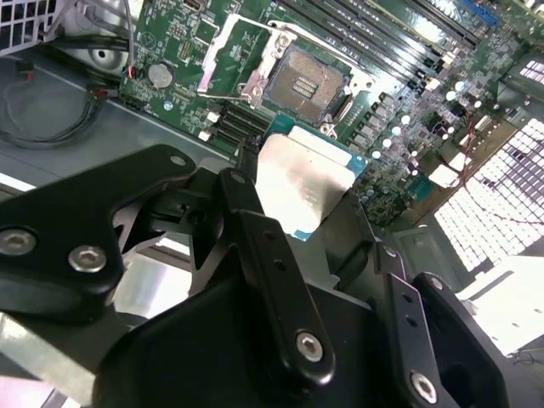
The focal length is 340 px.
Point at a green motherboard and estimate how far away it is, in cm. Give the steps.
Position in the image: (389, 76)
Endpoints: (147, 112), (493, 112)
Size in the image = 493 - 147 = 346 px
Real size ≈ 31.0 cm
Depth = focal length · real size / size in the image = 340 · 31.0 / 346 = 30.5 cm
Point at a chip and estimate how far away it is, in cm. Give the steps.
Position in the image: (304, 85)
Endpoints: (276, 70), (333, 100)
Size in the image = √((333 - 276)² + (100 - 70)²) = 64 px
Real size ≈ 5.6 cm
Depth = focal length · real size / size in the image = 340 · 5.6 / 64 = 29.7 cm
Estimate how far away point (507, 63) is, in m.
0.276
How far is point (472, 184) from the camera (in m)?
0.294
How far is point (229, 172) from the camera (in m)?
0.114
